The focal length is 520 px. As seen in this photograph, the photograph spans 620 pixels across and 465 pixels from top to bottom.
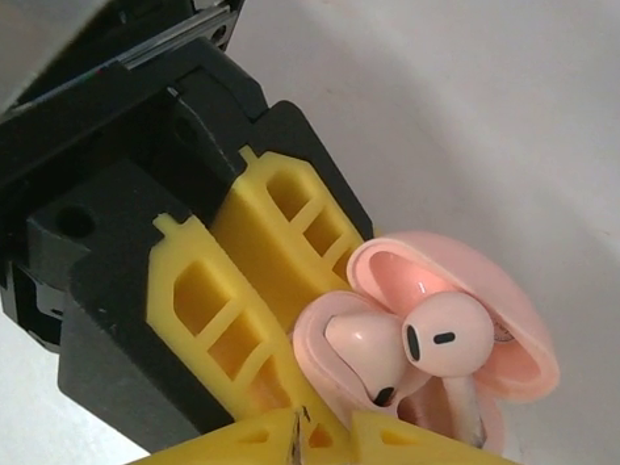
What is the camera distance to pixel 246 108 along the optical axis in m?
0.106

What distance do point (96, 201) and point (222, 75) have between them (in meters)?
0.038

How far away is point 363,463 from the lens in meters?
0.071

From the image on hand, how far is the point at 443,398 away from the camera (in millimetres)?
98

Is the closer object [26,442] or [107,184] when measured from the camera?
[107,184]

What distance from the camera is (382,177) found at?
0.198 meters

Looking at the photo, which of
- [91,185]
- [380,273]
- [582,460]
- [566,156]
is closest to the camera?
[91,185]

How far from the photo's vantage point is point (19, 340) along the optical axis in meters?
0.208

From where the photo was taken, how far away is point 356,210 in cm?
12.1

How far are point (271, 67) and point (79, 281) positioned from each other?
162 millimetres

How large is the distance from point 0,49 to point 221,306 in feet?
0.186

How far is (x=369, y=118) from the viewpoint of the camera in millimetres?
205

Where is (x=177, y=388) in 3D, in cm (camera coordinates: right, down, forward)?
(-2.1, 2.5, 8.3)

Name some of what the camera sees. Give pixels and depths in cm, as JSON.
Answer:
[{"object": "open case", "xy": [498, 329], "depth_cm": 10.0}]

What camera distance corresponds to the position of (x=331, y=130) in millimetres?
207

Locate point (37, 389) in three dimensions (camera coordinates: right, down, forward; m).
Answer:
(-0.107, 0.062, 0.201)

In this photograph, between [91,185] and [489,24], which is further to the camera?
[489,24]

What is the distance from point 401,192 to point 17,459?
17.9 cm
